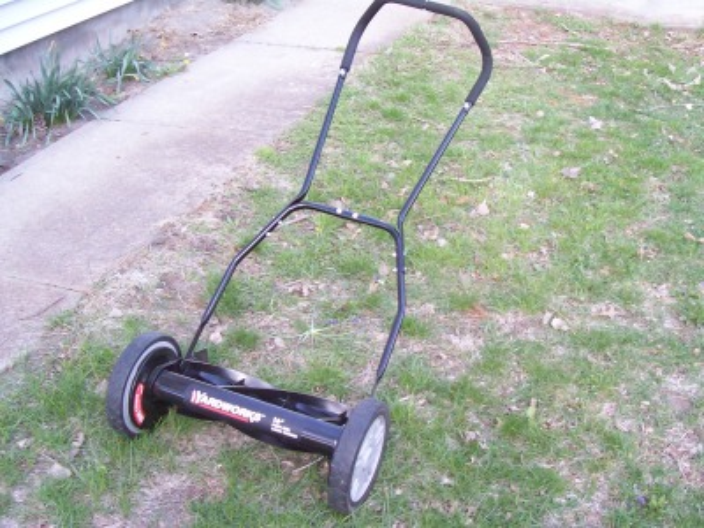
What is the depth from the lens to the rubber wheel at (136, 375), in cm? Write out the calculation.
Edges: (154, 332), (128, 437)
True size across the view ≈ 26.8 cm
Apparent size = √((154 - 128)² + (437 - 332)²) = 108 px
Focal length ≈ 730 px
Distance = focal length · true size / apparent size = 730 · 26.8 / 108 = 181.1 cm
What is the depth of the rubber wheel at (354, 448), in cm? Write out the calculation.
Edges: (377, 399), (338, 512)
True size across the view ≈ 26.5 cm
Apparent size = √((377 - 338)² + (512 - 399)²) = 120 px
Distance = focal length · true size / apparent size = 730 · 26.5 / 120 = 161.2 cm
